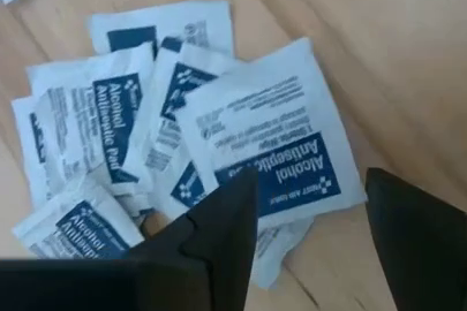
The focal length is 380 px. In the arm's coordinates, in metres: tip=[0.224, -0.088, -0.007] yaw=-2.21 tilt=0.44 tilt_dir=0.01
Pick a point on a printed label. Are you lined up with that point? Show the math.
Printed label: at (298, 181)
Where the gripper would land: (315, 180)
Gap right in the picture ≈ -0.004 m
Gap up in the picture ≈ -0.001 m
Picture right, in the arm's axes = (cos(yaw), sin(yaw)) = (cos(-2.21), sin(-2.21)) = (-0.597, -0.803)
Picture up, in the arm's axes = (-sin(yaw), cos(yaw)) = (0.803, -0.597)
Move = gap right · picture right + gap up · picture up = -0.004 · (-0.597, -0.803) + (-0.001) · (0.803, -0.597) = (0.002, 0.004) m
Target = tip + move = (0.224, -0.088) + (0.002, 0.004) = (0.226, -0.084) m
Length of the move = √(0.002² + 0.004²) = 0.004 m
Lined up (within 0.02 m)? 0.004 < 0.02, so yes
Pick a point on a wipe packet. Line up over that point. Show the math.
Wipe packet: at (257, 118)
Where the gripper would land: (315, 180)
Gap right in the picture ≈ -0.017 m
Gap up in the picture ≈ 0.018 m
Picture right, in the arm's axes = (cos(yaw), sin(yaw)) = (cos(-2.21), sin(-2.21)) = (-0.597, -0.803)
Picture up, in the arm's axes = (-sin(yaw), cos(yaw)) = (0.803, -0.597)
Move = gap right · picture right + gap up · picture up = -0.017 · (-0.597, -0.803) + 0.018 · (0.803, -0.597) = (0.025, 0.003) m
Target = tip + move = (0.224, -0.088) + (0.025, 0.003) = (0.249, -0.085) m
Length of the move = √(0.025² + 0.003²) = 0.025 m
Already lined up (within 0.02 m)? 0.025 ≥ 0.02, so no
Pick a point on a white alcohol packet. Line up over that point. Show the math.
White alcohol packet: at (193, 20)
Where the gripper would land: (315, 180)
Gap right in the picture ≈ -0.040 m
Gap up in the picture ≈ 0.050 m
Picture right, in the arm's axes = (cos(yaw), sin(yaw)) = (cos(-2.21), sin(-2.21)) = (-0.597, -0.803)
Picture up, in the arm's axes = (-sin(yaw), cos(yaw)) = (0.803, -0.597)
Move = gap right · picture right + gap up · picture up = -0.040 · (-0.597, -0.803) + 0.050 · (0.803, -0.597) = (0.064, 0.002) m
Target = tip + move = (0.224, -0.088) + (0.064, 0.002) = (0.288, -0.086) m
Length of the move = √(0.064² + 0.002²) = 0.064 m
Already lined up (within 0.02 m)? 0.064 ≥ 0.02, so no
